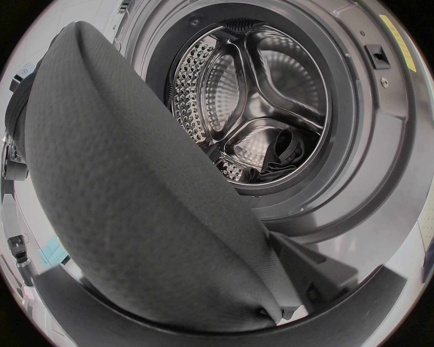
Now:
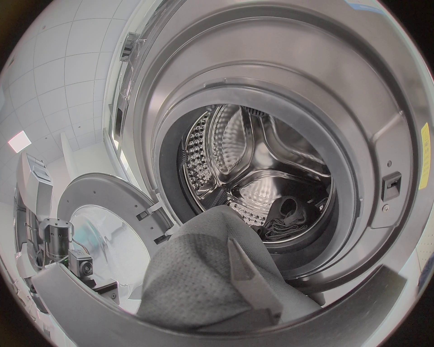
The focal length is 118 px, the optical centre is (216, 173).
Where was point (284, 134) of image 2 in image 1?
[279, 82]
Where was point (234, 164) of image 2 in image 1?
[226, 119]
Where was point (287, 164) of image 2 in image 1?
[282, 113]
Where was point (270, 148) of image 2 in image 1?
[263, 95]
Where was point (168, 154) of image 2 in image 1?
[154, 82]
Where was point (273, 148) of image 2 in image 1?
[267, 96]
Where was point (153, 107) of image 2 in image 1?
[143, 39]
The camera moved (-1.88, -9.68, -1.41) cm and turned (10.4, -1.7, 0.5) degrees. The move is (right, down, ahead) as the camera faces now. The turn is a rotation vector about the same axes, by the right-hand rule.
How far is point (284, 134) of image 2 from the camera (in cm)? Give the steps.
In image 1: (279, 82)
Lens distortion: too large to triangulate
Depth by eye ~ 31.4 cm
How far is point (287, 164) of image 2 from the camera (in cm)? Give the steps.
In image 1: (282, 113)
Lens distortion: too large to triangulate
Depth by eye ~ 33.6 cm
